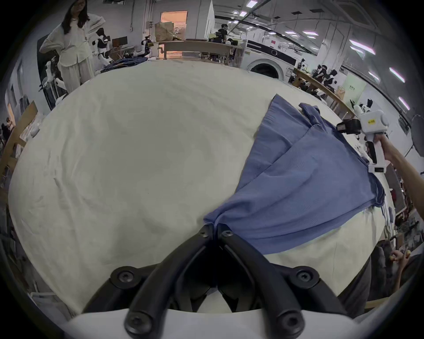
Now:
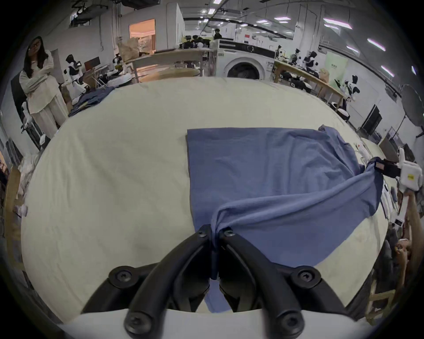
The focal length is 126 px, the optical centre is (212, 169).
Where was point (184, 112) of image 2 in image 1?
[216, 78]
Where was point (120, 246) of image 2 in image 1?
[151, 126]
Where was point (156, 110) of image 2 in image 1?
[193, 73]
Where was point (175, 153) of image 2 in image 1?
[210, 92]
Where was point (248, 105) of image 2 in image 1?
[265, 88]
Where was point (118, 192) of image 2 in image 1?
[160, 100]
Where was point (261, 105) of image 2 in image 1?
[276, 91]
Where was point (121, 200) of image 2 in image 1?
[162, 103]
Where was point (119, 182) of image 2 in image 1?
[162, 96]
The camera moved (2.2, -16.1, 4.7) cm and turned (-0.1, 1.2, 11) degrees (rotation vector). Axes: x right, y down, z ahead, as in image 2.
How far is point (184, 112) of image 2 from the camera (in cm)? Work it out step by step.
In image 1: (216, 78)
Lens distortion: too large to triangulate
Estimated depth ≈ 32.9 cm
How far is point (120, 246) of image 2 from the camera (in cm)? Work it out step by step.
In image 1: (151, 126)
Lens distortion: too large to triangulate
Estimated depth ≈ 12.9 cm
